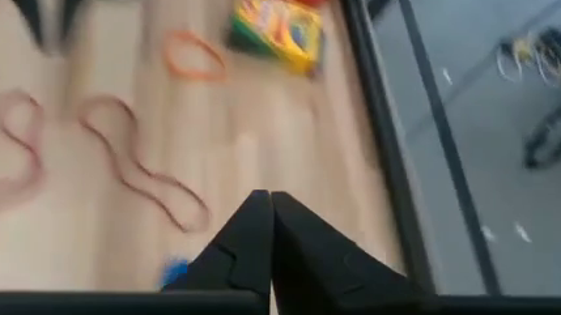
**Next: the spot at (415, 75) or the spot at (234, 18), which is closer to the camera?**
The spot at (234, 18)

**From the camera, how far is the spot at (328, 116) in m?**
0.455 m

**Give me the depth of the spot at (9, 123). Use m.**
0.319 m

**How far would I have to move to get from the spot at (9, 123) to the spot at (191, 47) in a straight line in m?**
0.185 m

